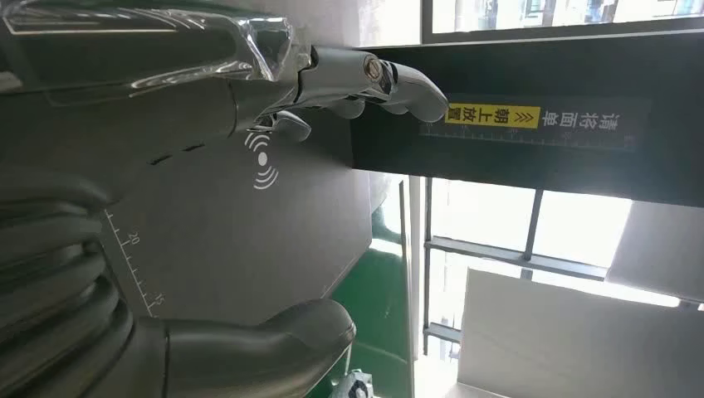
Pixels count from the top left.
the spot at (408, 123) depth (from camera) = 44 cm.
